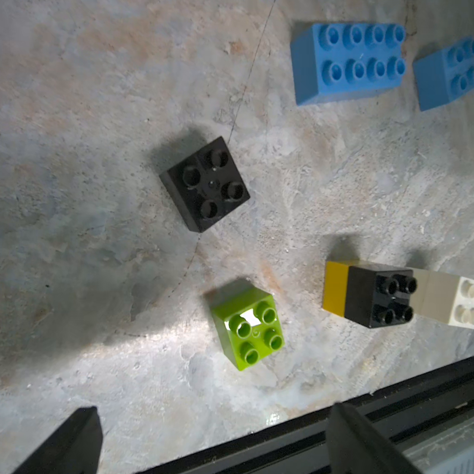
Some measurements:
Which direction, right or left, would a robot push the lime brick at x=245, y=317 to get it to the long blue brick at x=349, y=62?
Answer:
Right.
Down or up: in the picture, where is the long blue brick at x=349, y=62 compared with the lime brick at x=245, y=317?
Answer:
Up.
